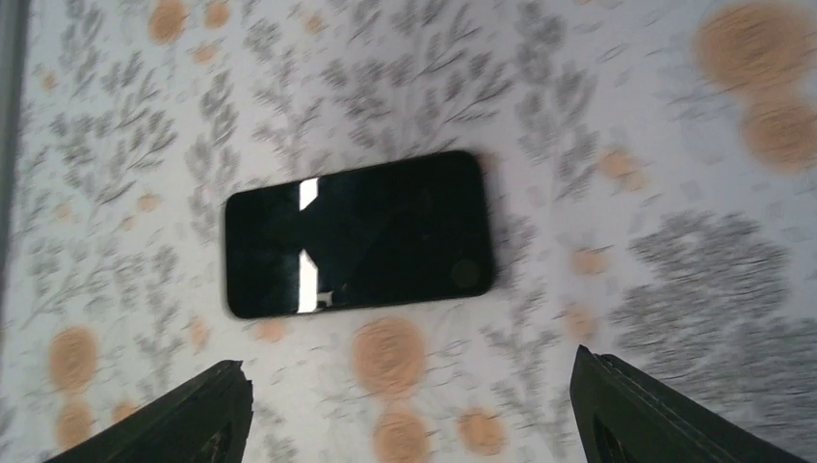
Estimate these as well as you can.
the black phone located at (x=367, y=236), width
Give it in centimeters.
7.0 cm
Tell me the distance between the camera and the black phone located at (x=367, y=236). Give it in centimeters.
20.8 cm
What's the z-distance of the floral cloth located at (x=628, y=105) from the camera? Give it in centimeters.
19.3 cm
